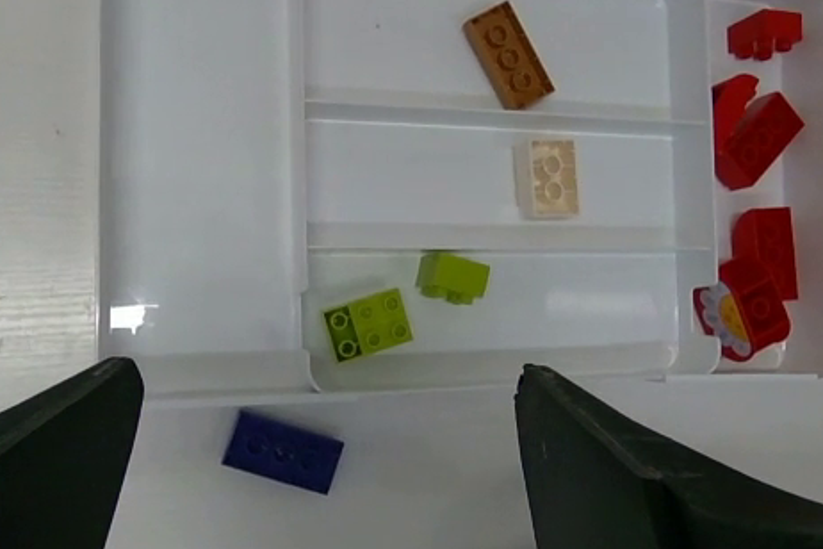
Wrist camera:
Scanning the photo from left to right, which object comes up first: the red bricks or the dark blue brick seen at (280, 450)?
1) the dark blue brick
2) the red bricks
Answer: 1)
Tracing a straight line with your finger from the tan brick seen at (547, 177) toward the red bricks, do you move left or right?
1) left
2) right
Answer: 2)
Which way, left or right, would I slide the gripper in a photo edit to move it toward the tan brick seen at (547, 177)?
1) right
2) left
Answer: 1)
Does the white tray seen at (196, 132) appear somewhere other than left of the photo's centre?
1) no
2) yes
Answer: 1)
